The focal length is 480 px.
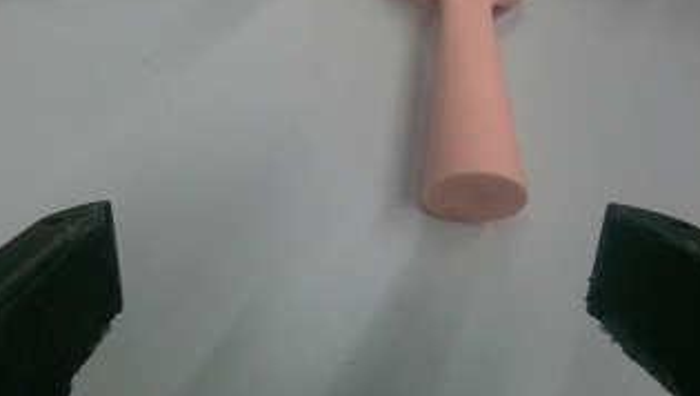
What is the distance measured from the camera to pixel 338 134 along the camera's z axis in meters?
0.178

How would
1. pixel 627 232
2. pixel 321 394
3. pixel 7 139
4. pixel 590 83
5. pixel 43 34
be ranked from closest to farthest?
pixel 627 232, pixel 321 394, pixel 7 139, pixel 43 34, pixel 590 83

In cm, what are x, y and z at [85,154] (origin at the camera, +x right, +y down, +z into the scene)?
(-8.8, -1.4, 15.3)

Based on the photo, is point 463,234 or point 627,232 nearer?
point 627,232

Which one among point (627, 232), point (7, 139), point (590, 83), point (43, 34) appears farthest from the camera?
point (590, 83)

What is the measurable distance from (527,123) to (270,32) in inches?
4.43

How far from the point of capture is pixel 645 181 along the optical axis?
19.5cm

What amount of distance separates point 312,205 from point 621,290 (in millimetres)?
95

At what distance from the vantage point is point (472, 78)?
0.548 feet

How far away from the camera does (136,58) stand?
17.9 centimetres

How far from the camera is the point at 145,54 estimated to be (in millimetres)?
181

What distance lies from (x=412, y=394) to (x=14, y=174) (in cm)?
13.8

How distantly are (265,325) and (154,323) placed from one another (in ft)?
0.101

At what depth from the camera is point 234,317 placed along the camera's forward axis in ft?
0.445

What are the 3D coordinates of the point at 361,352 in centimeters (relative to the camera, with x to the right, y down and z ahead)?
(0.3, 4.4, 13.8)

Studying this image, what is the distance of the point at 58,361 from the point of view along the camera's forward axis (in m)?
0.068

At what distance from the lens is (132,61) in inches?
7.00

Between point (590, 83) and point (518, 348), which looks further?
point (590, 83)

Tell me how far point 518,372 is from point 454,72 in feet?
0.324

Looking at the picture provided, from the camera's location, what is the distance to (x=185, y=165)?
158 mm

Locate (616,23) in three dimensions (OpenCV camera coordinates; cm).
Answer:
(13.3, -8.8, 25.0)

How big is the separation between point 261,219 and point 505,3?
0.146m

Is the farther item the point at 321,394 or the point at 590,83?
the point at 590,83
